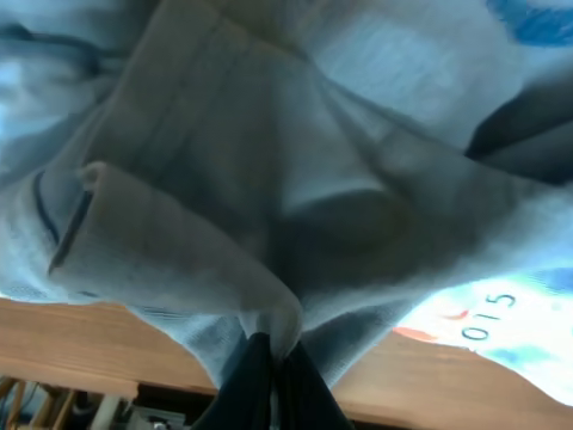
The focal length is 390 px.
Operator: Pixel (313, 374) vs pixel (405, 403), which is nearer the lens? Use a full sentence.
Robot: Between pixel (313, 374) and pixel (405, 403), the one more in the foreground is pixel (313, 374).
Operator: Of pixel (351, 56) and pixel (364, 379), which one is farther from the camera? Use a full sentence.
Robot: Of pixel (364, 379) and pixel (351, 56), the camera is farther from pixel (364, 379).
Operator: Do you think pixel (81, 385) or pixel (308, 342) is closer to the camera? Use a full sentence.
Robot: Between pixel (308, 342) and pixel (81, 385), the nearer to the camera turns out to be pixel (308, 342).
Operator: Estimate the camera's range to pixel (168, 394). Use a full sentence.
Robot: The camera is separated from pixel (168, 394) by 353 mm.
